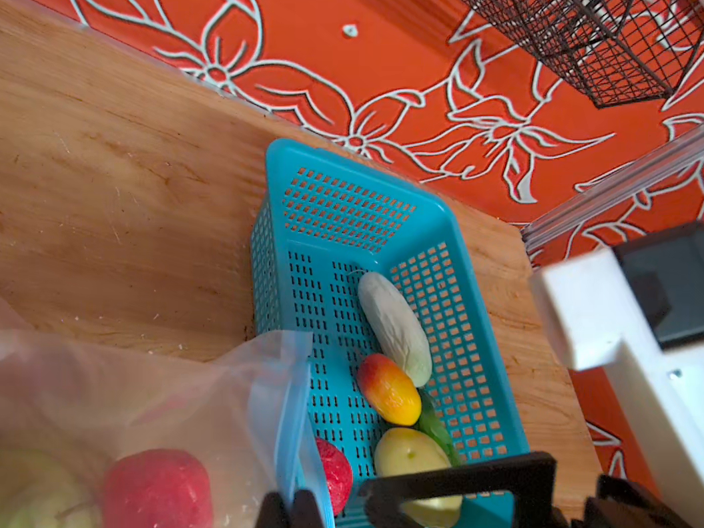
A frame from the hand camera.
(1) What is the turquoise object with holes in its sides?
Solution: It is a plastic basket.
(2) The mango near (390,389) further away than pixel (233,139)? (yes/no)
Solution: No.
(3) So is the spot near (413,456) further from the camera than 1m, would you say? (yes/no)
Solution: No.
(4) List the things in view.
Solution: Basket, produce-like items, clear plastic bag, wooden surface, black wire rack, floral-patterned backdrop, gripper parts
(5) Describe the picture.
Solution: A turquoise plastic basket holding colorful produce-like items sits on a wooden surface beside a clear plastic bag, with a red floral-patterned surface behind.
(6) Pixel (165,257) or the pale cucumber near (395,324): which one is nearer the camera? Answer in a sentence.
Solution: The nearer one is pixel (165,257).
